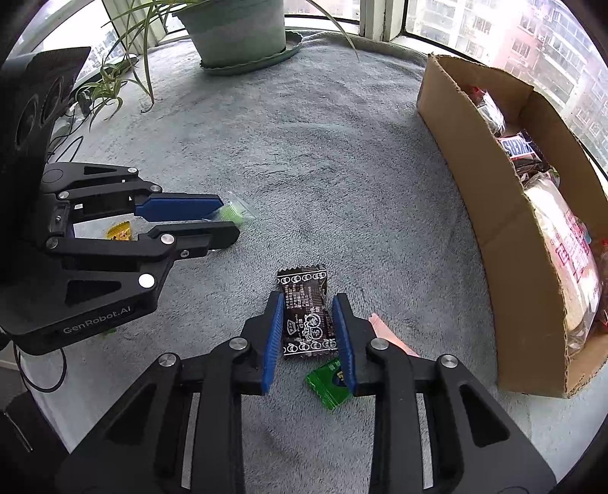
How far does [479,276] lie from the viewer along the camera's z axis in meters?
0.121

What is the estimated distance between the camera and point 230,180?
0.542 ft

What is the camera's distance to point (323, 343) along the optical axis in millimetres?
111

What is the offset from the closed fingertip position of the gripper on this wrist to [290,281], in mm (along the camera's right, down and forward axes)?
(-9, -14, 0)

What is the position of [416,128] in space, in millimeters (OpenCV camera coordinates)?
(97, -98, 172)

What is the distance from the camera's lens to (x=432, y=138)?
0.166 meters

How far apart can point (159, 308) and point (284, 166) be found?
0.441 feet

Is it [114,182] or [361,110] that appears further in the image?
[361,110]

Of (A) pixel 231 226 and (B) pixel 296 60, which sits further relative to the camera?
(B) pixel 296 60

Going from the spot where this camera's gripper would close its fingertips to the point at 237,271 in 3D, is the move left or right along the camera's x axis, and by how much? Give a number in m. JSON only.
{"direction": "left", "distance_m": 0.043}

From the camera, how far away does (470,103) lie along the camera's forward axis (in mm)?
97

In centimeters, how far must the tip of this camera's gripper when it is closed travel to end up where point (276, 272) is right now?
2.6

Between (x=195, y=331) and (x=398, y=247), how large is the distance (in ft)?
0.441

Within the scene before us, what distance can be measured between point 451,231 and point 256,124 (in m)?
0.179

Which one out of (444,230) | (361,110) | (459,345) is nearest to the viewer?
(459,345)

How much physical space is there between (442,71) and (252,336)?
0.199 meters

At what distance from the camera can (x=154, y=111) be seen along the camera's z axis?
229 mm

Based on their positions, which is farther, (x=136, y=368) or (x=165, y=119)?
(x=165, y=119)

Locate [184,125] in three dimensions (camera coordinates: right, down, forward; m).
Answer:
(-0.129, -0.122, 0.203)

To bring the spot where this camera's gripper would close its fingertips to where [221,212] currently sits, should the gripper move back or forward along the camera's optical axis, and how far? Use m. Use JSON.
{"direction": "forward", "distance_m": 0.020}

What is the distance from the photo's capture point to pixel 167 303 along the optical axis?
5.24 inches

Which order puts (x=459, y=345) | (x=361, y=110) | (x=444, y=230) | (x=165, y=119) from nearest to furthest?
(x=459, y=345) → (x=444, y=230) → (x=361, y=110) → (x=165, y=119)

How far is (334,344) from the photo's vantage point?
0.112 meters

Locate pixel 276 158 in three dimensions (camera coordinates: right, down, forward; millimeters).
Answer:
(-22, -62, 168)

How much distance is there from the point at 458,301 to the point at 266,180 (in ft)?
0.490

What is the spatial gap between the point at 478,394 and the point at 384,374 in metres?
0.033

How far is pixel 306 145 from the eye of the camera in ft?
0.564
